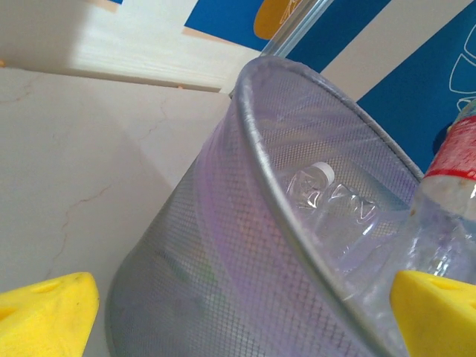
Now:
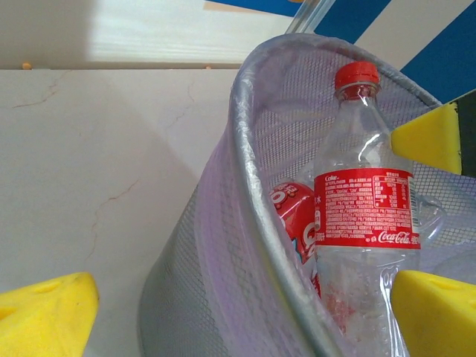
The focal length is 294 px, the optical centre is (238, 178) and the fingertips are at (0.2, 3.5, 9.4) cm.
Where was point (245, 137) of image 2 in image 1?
[253, 125]
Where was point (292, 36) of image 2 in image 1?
[272, 57]
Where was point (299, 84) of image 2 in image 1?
[269, 98]
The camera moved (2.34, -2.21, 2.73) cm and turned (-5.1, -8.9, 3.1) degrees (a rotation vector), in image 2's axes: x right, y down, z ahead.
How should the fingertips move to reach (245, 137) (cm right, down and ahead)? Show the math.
Same point in image 1: (253, 125)
Lens distortion: small
Corrected for the turn = (253, 125) rotated by (5.1, 8.9, -3.1) degrees = (297, 94)
Disparity in x = 297 - 245 = 52 px
Pixels from centre = 297 - 238 = 59 px
Depth = (focal length * move right - pixels from centre * move ahead) / disparity = (294 * 2.34 - 59 * 2.73) / 52 = (687.96 - 161.07) / 52 = 526.89 / 52 = 10.1 cm
Right of the camera = (x - centre x) * depth / focal length = (245 - 238) * 10.1 / 294 = 0.2 cm
Down from the camera = (y - centre y) * depth / focal length = (137 - 178) * 10.1 / 294 = -1.4 cm
Offset = (right, down, depth) - fingertips = (0.2, -1.4, 10.1) - (0.2, 3.5, 9.4) = (0.0, -4.9, 0.7) cm
Would closing now pinch that exact spot? no
